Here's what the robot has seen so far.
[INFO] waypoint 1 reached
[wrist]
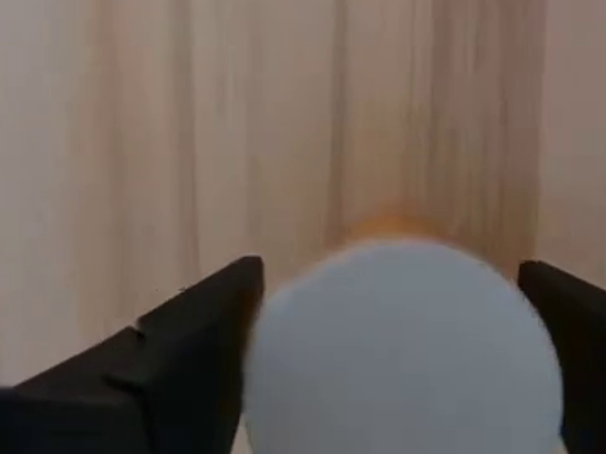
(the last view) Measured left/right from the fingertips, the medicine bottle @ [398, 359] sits 4 millimetres left.
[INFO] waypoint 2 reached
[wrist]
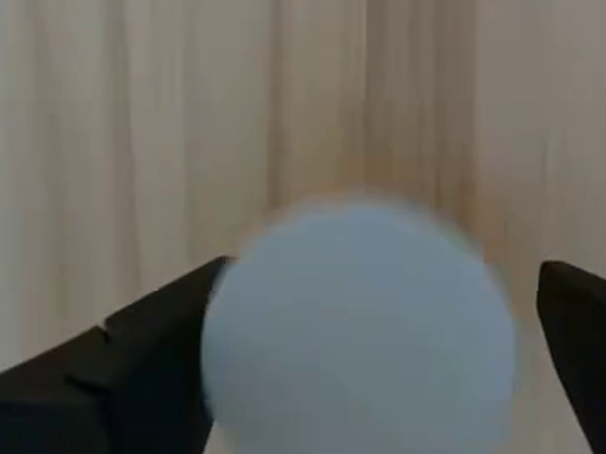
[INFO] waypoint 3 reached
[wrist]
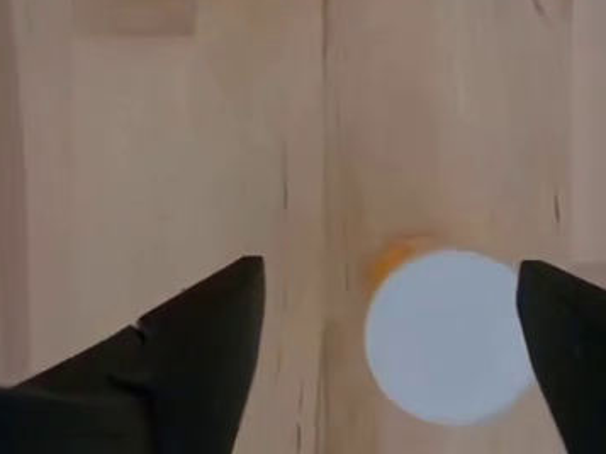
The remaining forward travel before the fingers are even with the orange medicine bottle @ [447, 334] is 19 millimetres.
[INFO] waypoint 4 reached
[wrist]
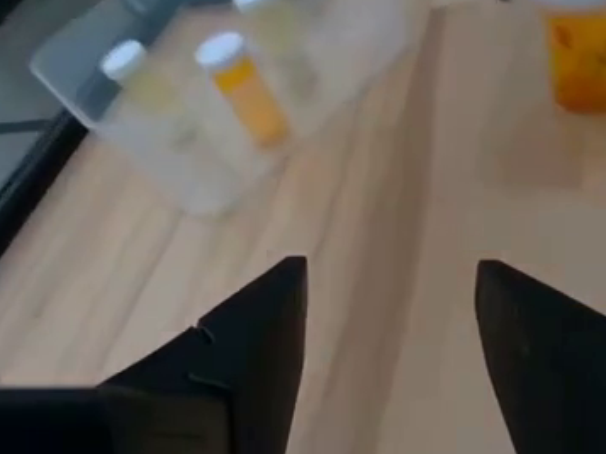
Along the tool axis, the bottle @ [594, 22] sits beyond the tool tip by 131 millimetres.
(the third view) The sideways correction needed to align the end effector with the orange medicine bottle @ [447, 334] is 13 millimetres right.
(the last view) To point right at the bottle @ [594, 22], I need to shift 86 millimetres right and 45 millimetres up.
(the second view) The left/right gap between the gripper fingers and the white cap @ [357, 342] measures 9 millimetres left.
